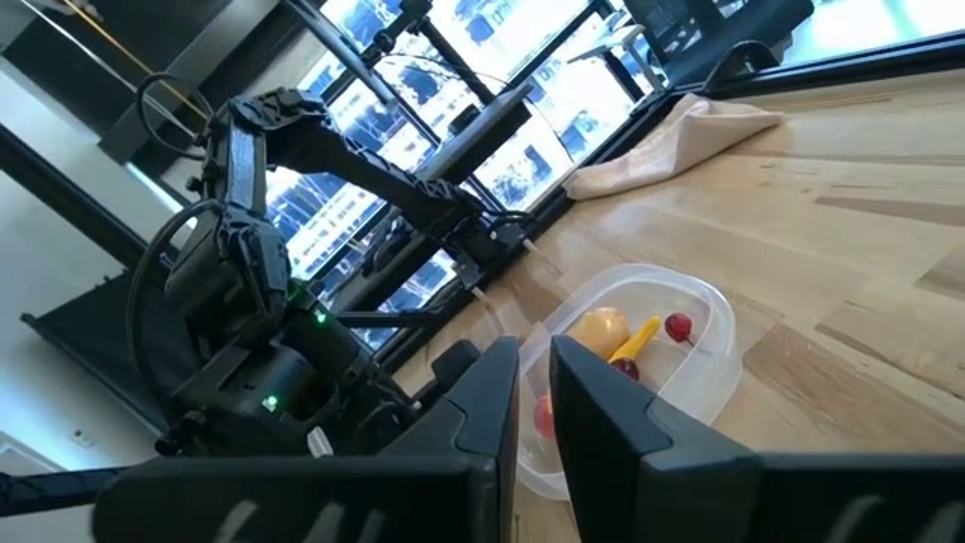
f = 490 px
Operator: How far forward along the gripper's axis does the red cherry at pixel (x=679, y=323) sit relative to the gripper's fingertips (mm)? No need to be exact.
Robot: Looks like 224 millimetres.
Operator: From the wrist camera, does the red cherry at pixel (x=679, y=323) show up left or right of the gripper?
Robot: Looks like right.
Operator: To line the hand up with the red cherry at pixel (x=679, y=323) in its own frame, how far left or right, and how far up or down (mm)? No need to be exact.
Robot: Go 128 millimetres right and 103 millimetres down.
